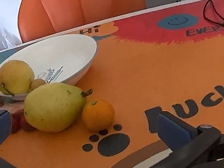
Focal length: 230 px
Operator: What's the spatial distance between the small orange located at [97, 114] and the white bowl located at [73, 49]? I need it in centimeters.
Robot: approx. 20.9 centimeters
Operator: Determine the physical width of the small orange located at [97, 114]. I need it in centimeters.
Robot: approx. 3.9 centimeters
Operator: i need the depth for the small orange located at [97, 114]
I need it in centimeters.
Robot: approx. 24.9 centimeters
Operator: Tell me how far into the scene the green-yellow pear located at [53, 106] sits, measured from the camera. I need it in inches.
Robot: approx. 10.0 inches
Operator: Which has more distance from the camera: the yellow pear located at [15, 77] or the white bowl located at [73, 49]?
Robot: the white bowl
